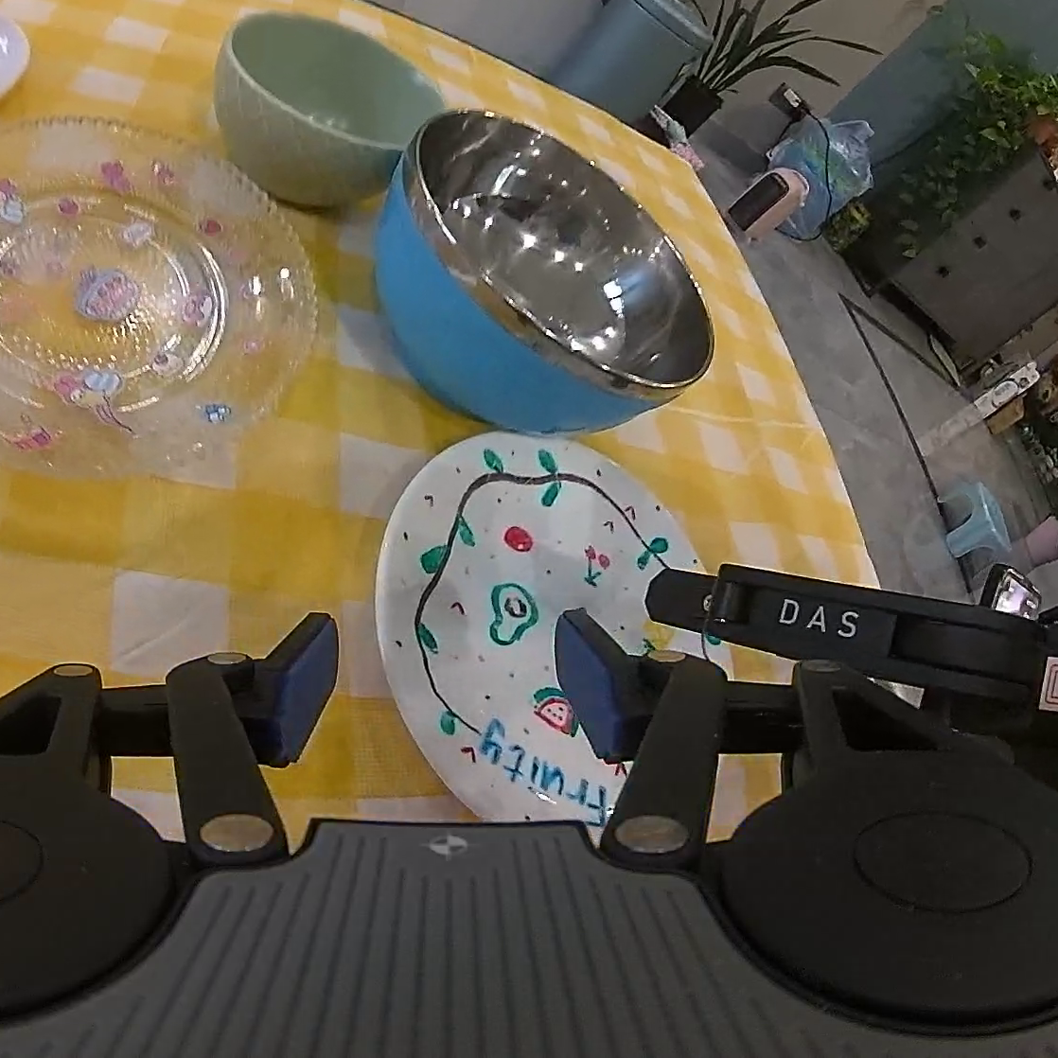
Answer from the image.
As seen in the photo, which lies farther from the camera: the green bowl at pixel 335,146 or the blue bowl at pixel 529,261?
the blue bowl

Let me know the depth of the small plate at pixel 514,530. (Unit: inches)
approx. 9 inches

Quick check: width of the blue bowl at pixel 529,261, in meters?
approx. 0.11 meters

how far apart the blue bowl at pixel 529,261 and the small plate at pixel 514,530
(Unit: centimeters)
approx. 10 centimeters

